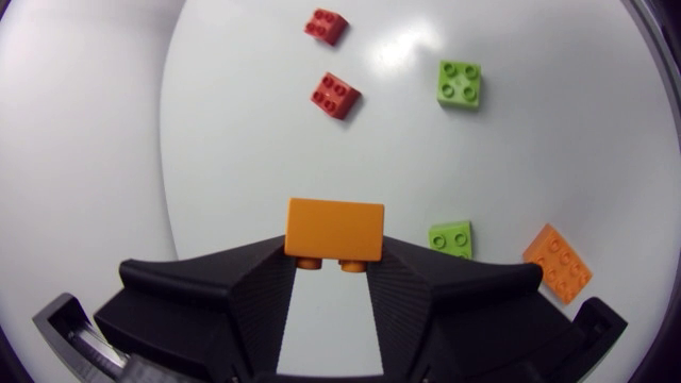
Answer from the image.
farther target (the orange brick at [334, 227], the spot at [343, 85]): The spot at [343, 85]
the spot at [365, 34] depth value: 20.2 centimeters
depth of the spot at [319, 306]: 23.9 centimeters
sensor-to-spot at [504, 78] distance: 13.8 centimeters
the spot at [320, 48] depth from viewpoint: 23.1 centimeters
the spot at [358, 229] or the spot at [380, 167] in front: The spot at [358, 229]
